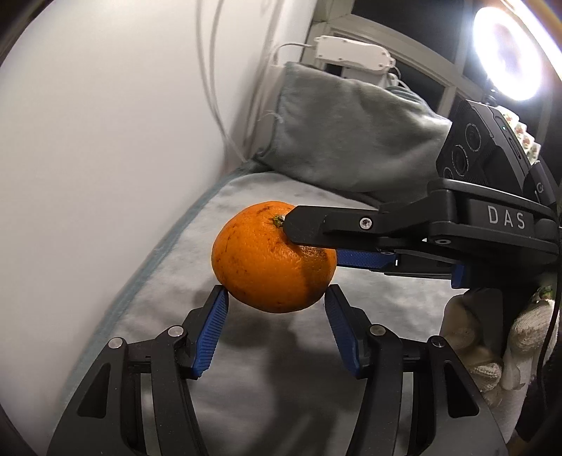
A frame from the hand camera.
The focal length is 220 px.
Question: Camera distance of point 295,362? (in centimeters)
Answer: Roughly 13.6 centimetres from the viewpoint.

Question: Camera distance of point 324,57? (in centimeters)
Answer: Roughly 26.9 centimetres from the viewpoint.

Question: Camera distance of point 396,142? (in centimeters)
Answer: Roughly 28.2 centimetres from the viewpoint.

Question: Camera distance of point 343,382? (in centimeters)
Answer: Roughly 12.8 centimetres from the viewpoint.

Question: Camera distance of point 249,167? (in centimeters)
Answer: Roughly 33.0 centimetres from the viewpoint.

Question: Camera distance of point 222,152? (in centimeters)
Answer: Roughly 29.2 centimetres from the viewpoint.

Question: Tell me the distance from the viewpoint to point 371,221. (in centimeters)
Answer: The camera is 8.1 centimetres from point 371,221.

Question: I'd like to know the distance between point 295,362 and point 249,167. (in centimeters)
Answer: It's about 28.3 centimetres.

